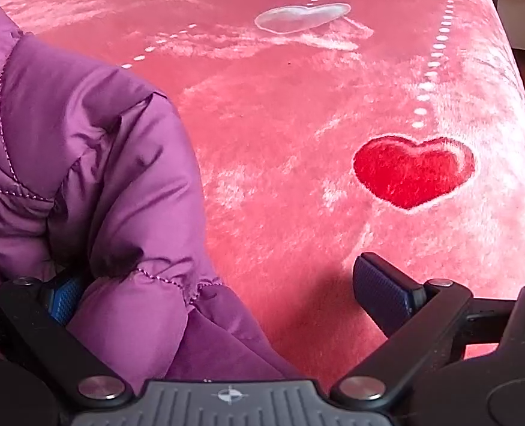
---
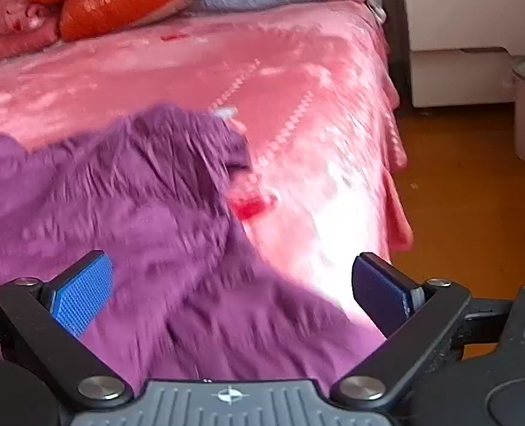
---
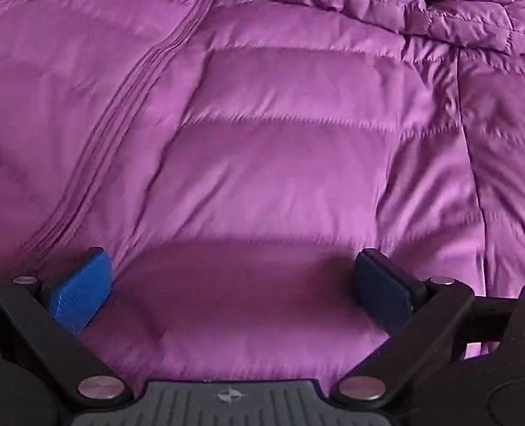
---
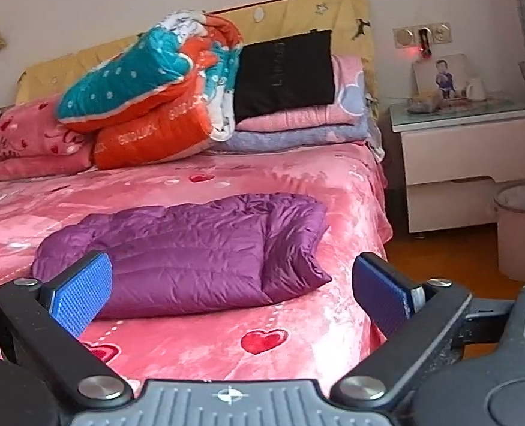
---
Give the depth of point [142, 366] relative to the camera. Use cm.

Approximately 49.9 cm.

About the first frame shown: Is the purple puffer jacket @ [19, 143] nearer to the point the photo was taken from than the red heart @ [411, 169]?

Yes.

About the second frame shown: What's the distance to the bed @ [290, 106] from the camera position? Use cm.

Approximately 56.7 cm.

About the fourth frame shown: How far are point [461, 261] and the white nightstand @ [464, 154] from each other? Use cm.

Approximately 36.7 cm.

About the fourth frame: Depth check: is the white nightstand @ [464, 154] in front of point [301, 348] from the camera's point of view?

No.

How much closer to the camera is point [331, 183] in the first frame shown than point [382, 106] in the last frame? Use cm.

151.3 cm.

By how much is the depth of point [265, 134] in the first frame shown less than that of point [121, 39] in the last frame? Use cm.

169.2 cm.

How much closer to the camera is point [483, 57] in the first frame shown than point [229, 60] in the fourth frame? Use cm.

122.1 cm.

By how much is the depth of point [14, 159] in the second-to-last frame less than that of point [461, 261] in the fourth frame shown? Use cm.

125.4 cm.

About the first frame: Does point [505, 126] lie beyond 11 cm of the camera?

Yes.

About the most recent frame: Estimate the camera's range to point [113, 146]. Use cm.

Approximately 155.1 cm.

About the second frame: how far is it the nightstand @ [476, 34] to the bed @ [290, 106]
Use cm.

Approximately 96.4 cm.

